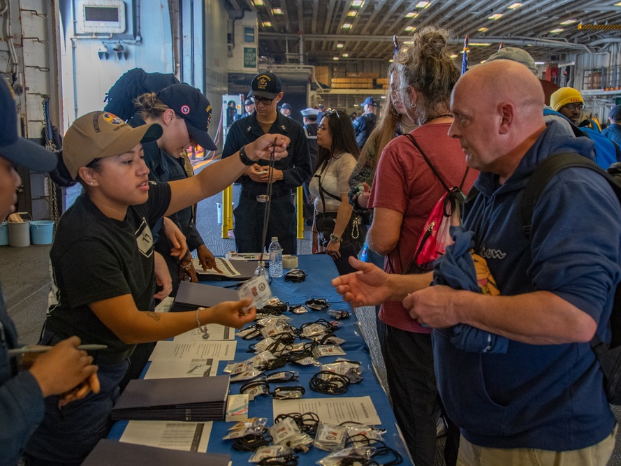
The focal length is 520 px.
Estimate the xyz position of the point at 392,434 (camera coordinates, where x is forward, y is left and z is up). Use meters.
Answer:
(1.42, -0.22, -0.55)

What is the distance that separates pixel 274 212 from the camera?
3.78 metres

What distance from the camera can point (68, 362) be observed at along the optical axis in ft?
3.69

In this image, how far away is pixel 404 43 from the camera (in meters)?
2.04

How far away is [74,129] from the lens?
5.31 ft

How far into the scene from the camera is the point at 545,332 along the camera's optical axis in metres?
1.04

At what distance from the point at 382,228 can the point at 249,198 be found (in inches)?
79.6

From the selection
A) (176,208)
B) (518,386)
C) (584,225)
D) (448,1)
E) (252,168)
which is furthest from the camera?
(448,1)

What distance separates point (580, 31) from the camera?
2056 centimetres

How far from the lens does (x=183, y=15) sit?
32.8 ft

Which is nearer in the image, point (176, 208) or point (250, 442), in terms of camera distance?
point (250, 442)

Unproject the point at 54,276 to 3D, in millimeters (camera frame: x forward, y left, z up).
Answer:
(1561, 760, -129)

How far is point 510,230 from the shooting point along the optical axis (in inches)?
45.8

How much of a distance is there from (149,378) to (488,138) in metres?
1.31

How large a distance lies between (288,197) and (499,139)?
108 inches

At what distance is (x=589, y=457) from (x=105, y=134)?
155cm

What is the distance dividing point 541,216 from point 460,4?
53.7 feet

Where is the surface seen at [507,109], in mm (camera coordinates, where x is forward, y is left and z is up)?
(1167, -444, 279)

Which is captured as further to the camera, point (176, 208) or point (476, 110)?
point (176, 208)

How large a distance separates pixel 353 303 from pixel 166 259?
4.77 ft

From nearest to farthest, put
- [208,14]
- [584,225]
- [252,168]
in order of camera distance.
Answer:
1. [584,225]
2. [252,168]
3. [208,14]

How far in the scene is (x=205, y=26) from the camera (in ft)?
32.9

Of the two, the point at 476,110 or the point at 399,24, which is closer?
the point at 476,110
